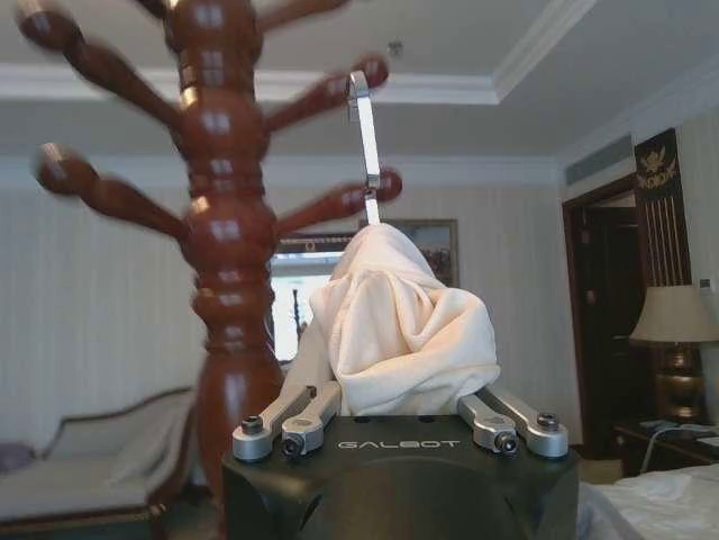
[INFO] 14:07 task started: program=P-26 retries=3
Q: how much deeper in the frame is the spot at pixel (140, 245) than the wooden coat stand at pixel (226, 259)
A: 2.88 m.
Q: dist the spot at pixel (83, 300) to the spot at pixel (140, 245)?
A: 0.55 m.
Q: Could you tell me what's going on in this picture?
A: A robot gripper marked GALBOT is holding a cream garment on a hanger beside a dark reddish-brown wooden coat stand, in a room with a sofa, a lamp and a doorway.
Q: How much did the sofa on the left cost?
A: I can't tell from the photo.
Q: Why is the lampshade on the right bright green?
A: The lampshade isn't green; it's a beige or cream colour.
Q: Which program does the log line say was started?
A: P-26
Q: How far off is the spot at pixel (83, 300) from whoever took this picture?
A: 3.15 m.
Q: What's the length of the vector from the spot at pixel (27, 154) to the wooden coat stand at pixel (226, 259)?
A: 3.57 m.
